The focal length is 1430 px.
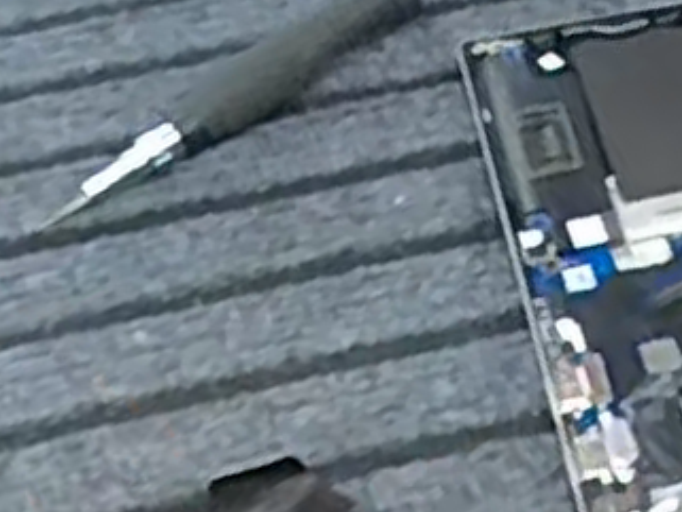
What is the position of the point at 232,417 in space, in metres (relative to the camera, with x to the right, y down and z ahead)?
(-0.030, 0.046, 0.419)

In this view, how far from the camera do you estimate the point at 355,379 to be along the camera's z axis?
0.419 metres

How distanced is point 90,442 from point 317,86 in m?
0.148

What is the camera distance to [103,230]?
472 millimetres

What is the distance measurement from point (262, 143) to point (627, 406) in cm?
16.6

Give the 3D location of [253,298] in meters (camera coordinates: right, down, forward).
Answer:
(-0.026, 0.013, 0.445)

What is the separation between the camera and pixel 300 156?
479 mm

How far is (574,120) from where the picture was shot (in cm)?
44.8

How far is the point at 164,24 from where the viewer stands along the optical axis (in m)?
0.529

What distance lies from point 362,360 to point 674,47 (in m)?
0.149

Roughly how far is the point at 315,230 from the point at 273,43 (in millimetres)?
77

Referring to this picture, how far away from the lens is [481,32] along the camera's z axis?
50.0 cm

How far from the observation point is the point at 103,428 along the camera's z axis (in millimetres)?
425

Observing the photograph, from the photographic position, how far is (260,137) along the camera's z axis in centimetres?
48.7

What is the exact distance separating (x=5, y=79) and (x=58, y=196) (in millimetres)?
63

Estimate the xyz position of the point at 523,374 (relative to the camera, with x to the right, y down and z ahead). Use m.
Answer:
(0.052, 0.034, 0.410)

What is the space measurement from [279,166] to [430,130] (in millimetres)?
51

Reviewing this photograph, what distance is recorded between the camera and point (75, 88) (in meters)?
0.515
